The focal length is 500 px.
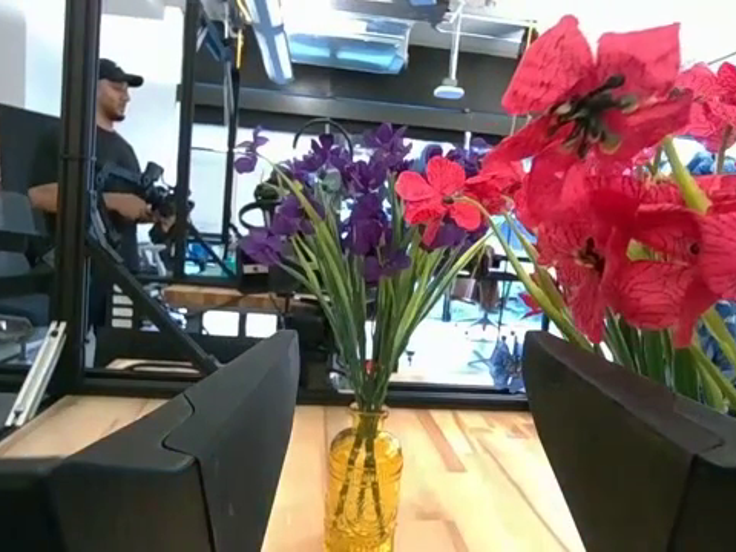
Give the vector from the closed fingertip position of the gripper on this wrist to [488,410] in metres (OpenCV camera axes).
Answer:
(0.180, 0.197, 0.686)

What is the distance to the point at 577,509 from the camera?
85 millimetres

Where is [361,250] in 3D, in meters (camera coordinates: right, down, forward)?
(-0.005, -0.019, 0.373)

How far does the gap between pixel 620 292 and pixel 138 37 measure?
427.1cm

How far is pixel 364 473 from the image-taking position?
408mm

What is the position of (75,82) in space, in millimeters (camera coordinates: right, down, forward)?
(-400, -266, 681)

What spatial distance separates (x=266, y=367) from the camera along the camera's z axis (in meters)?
0.085

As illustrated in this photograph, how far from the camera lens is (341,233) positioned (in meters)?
0.378

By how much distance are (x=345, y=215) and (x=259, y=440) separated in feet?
0.986

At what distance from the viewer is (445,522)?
0.475 meters

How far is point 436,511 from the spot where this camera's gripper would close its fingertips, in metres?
0.443

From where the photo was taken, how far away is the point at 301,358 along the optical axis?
0.765 meters

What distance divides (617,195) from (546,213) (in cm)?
1.6

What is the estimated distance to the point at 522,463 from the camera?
0.608 meters

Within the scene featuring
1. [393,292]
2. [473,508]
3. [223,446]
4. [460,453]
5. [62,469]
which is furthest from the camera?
[460,453]

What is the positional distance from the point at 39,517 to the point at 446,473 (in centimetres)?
58.8

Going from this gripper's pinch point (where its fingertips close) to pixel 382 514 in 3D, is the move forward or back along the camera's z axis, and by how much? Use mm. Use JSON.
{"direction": "forward", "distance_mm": 301}

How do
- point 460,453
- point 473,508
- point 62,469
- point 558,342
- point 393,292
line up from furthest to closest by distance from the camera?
point 460,453, point 473,508, point 393,292, point 558,342, point 62,469

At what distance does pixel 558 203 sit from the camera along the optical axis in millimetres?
105

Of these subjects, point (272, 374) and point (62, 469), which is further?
point (272, 374)

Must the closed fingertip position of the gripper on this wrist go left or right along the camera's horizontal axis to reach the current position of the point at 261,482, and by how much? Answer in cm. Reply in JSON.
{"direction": "left", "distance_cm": 2.9}

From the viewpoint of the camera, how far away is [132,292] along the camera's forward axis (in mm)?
728

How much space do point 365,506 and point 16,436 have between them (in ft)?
1.466

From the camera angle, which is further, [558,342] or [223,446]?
[558,342]

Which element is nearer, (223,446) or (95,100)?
(223,446)

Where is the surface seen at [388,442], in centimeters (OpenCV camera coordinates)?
(1.7, 14.0, 42.1)

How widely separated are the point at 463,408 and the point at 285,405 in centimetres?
73.5
